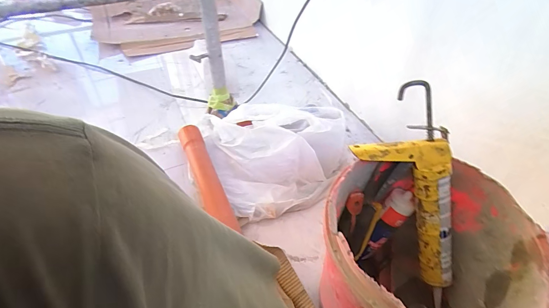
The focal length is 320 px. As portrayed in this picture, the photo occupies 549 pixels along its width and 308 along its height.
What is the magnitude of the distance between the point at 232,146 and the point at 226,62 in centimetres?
53.0

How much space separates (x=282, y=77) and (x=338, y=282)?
3.019 feet

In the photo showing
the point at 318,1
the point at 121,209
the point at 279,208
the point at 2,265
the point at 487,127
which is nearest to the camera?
the point at 2,265

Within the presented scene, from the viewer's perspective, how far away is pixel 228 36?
1.443 metres

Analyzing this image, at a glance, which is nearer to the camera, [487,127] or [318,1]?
[487,127]

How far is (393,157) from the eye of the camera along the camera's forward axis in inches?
19.13

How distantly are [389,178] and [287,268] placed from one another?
27.3 centimetres

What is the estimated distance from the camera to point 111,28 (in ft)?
4.682

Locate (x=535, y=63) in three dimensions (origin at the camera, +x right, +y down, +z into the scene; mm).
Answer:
(453, -157, 549)

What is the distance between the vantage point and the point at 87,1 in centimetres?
68.2

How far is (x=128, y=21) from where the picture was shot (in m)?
1.436

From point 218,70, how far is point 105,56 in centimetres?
60.3

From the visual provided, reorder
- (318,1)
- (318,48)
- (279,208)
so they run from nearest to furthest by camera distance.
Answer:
1. (279,208)
2. (318,1)
3. (318,48)

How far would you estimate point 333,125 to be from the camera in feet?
2.687

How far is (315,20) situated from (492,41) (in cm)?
59.7

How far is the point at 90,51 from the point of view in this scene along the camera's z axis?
4.111 feet

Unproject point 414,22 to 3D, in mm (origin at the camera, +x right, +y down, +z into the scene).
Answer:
(423, -401, 958)

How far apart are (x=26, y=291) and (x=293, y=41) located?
127.3 cm

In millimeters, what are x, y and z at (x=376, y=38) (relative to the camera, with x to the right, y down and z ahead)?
(355, -401, 1096)

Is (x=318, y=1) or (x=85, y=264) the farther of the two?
(x=318, y=1)

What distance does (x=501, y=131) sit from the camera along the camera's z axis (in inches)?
23.99

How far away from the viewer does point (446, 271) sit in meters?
0.552

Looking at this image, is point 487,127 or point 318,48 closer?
point 487,127
